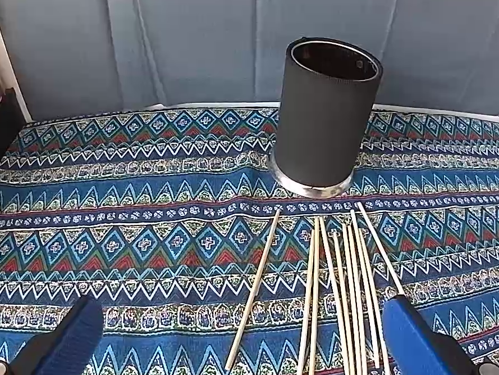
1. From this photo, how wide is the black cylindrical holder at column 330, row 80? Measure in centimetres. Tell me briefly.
10.0 cm, roughly.
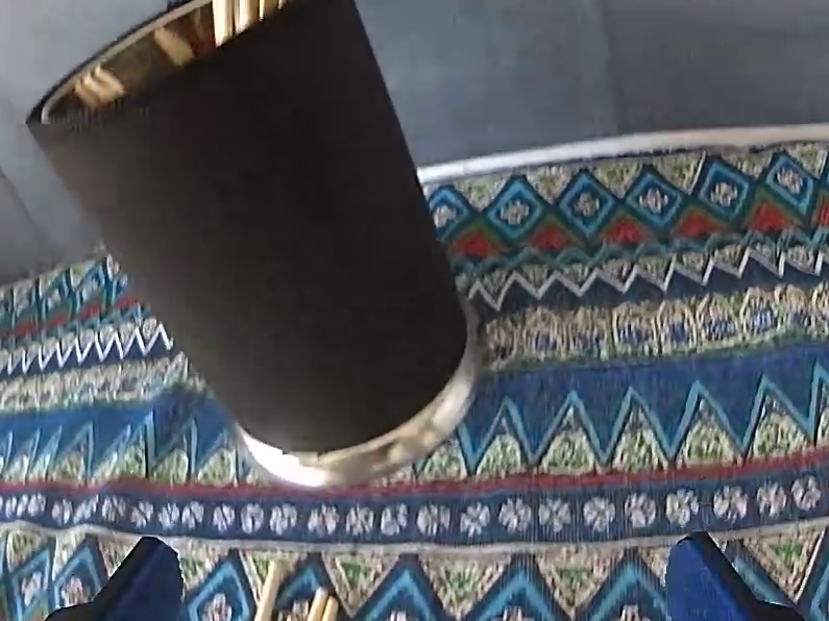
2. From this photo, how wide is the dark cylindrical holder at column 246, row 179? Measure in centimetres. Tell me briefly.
9.7 cm, roughly.
